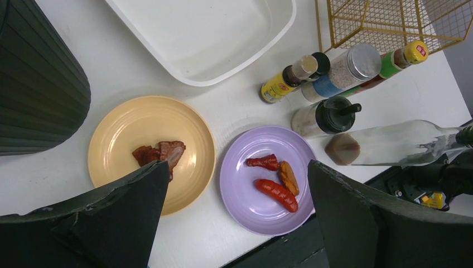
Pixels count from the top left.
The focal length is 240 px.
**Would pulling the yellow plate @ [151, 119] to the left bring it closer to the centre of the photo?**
no

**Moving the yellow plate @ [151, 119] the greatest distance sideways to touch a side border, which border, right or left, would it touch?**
right

